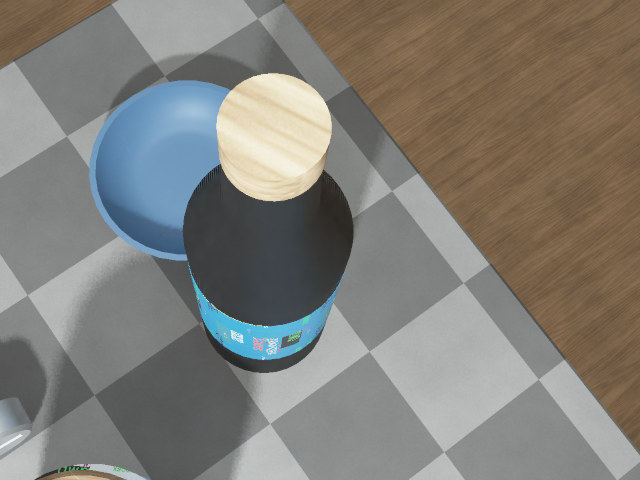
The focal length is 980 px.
**Would you say the bottle at (268, 226) or pixel (576, 439) is farther from the camera?**
pixel (576, 439)

**Give me the direct distance from pixel (485, 305) to the bottle at (268, 226).**
222 millimetres

**Of the two, pixel (254, 78) and pixel (99, 176), which is closest to the camera?**
pixel (254, 78)

**Does pixel (584, 118) or pixel (253, 233) sit farther from the camera?**
pixel (584, 118)

**Give me the direct distance from pixel (253, 233) to pixel (254, 78).**
56 millimetres

**Give me the depth of pixel (485, 436).**
467 millimetres

